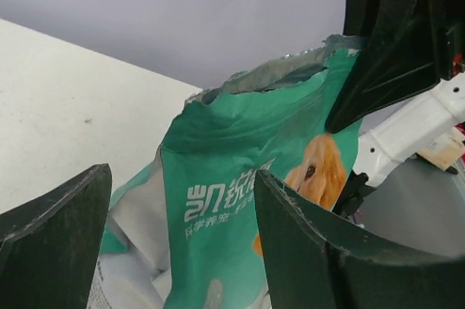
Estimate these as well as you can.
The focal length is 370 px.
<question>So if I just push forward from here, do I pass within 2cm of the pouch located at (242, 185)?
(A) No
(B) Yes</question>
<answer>(A) No</answer>
